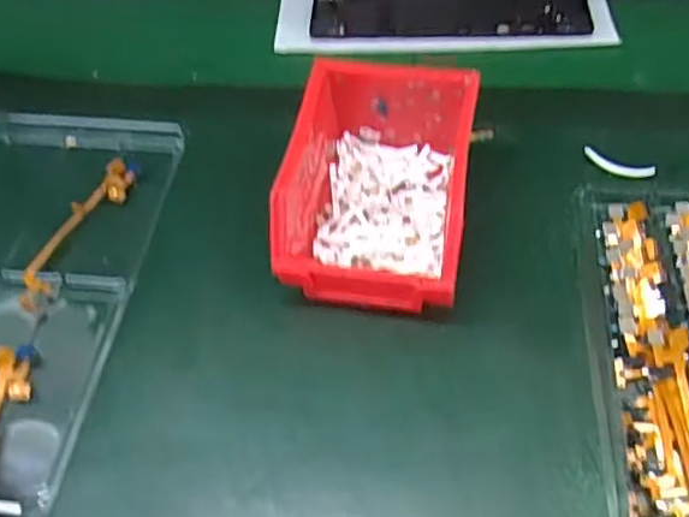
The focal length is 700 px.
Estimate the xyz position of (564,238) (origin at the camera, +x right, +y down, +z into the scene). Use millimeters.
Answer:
(142, -13, 446)

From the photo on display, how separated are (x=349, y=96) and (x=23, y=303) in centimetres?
24.3

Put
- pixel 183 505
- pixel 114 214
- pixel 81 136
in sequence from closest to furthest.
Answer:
pixel 183 505 → pixel 114 214 → pixel 81 136

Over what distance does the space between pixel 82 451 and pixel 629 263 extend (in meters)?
0.333

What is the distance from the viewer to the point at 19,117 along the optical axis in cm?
56.1

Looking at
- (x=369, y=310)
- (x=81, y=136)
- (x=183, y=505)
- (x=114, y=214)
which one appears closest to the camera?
(x=183, y=505)

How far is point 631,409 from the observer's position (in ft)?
1.218

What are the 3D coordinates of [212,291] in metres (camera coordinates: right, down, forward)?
(-0.081, 0.020, 0.435)

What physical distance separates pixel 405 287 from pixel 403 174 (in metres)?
0.114

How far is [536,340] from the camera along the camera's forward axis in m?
0.402

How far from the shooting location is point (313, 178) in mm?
444

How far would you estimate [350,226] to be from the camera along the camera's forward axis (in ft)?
1.499

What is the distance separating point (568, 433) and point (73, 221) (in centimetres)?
33.8

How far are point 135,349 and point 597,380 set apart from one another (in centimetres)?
26.3

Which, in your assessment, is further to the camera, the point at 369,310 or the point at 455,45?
the point at 455,45

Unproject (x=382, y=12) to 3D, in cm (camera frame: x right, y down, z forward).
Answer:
(3.5, -22.0, 62.9)

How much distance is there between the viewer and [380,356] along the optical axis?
0.396 meters

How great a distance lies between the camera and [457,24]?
61.2cm

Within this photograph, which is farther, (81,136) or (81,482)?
(81,136)

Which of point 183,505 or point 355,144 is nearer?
point 183,505

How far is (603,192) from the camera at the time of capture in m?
0.465

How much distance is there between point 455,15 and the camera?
2.038ft

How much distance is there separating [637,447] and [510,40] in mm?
362
